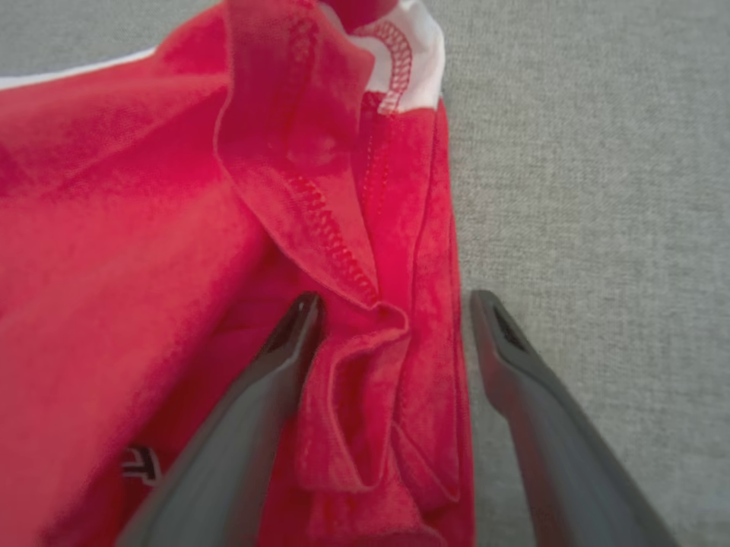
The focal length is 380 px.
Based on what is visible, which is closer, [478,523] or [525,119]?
[478,523]

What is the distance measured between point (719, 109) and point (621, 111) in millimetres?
31

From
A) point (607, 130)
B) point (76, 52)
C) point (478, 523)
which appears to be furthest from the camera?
point (76, 52)

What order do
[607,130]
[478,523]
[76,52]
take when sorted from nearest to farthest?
[478,523] < [607,130] < [76,52]

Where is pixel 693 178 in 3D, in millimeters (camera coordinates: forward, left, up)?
(100, -93, 27)

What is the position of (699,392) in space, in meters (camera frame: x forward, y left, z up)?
(0.084, -0.080, -0.028)

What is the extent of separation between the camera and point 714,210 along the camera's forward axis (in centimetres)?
9.6

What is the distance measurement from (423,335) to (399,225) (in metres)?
0.03

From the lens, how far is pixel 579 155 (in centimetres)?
10.6

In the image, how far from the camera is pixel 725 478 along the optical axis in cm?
7.8

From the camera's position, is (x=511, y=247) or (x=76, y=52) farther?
(x=76, y=52)

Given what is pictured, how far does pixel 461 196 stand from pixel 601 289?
44mm

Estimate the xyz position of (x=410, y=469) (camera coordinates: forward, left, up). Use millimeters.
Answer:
(85, -10, -45)

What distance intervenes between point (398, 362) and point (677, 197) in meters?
0.09

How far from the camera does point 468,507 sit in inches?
3.22

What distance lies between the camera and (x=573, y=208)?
0.332 ft

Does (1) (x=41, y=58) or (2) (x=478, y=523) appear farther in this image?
(1) (x=41, y=58)

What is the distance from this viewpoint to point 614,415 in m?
0.09

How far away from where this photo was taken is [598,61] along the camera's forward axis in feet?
0.38

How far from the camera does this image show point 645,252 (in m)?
0.10

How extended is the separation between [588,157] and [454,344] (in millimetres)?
68

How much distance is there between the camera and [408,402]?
3.53 inches

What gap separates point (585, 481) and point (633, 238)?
0.07 m
